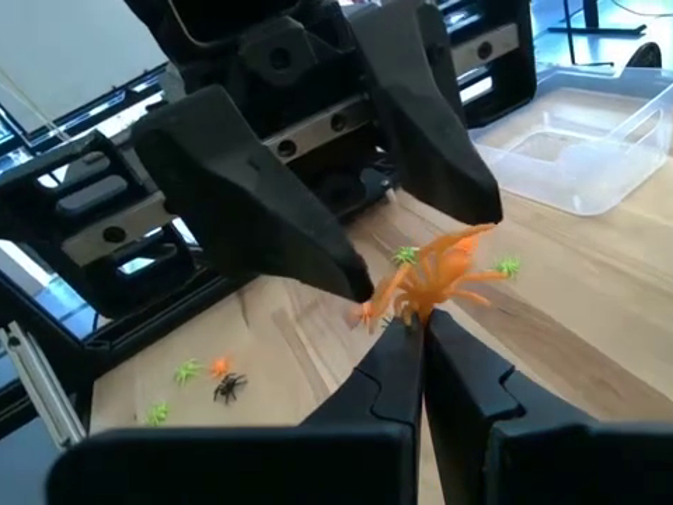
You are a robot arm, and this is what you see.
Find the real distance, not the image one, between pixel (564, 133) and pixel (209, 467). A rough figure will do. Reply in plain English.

A string stretched from pixel (564, 133) to pixel (209, 467) would measure 59 centimetres.

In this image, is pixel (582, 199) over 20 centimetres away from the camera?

Yes.

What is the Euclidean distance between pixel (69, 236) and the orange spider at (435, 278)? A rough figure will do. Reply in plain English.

A straight line from pixel (69, 236) to the orange spider at (435, 278) would be 11 centimetres long.

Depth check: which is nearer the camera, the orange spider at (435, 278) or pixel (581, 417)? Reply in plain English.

When the orange spider at (435, 278) and pixel (581, 417) are compared by distance to the camera, the closer is pixel (581, 417).

